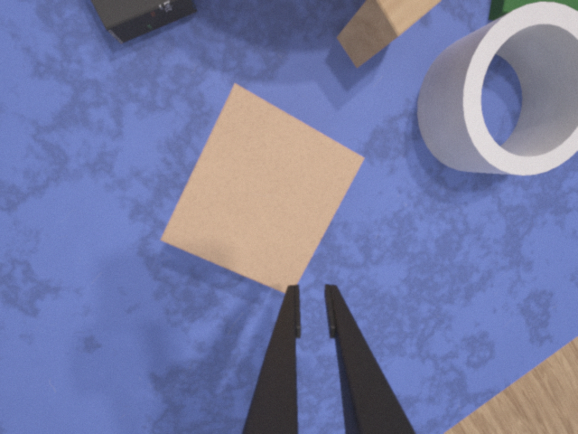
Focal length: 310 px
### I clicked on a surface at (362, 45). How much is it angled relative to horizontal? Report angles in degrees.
90 degrees.

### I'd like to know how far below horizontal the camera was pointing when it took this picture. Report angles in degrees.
76 degrees.

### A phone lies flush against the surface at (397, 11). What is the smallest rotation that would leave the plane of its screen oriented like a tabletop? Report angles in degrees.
0 degrees.

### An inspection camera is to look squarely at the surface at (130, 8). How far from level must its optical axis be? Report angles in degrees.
90 degrees.

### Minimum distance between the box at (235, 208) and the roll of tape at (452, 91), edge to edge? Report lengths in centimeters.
6.7 centimeters.

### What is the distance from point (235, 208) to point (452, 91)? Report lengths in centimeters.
14.9 centimeters.

